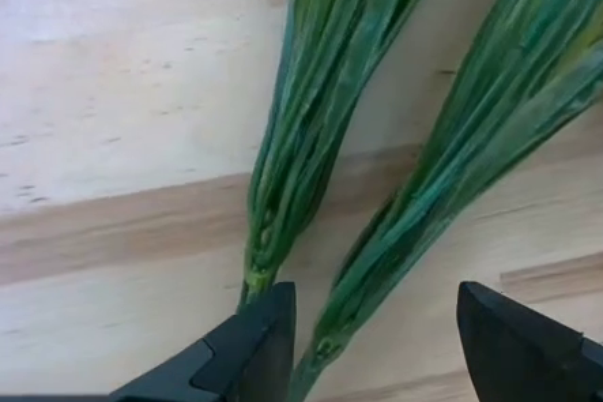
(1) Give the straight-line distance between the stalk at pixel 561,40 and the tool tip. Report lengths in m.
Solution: 0.087 meters
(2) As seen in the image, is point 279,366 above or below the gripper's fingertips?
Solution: below
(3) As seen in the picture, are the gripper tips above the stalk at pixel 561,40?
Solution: no
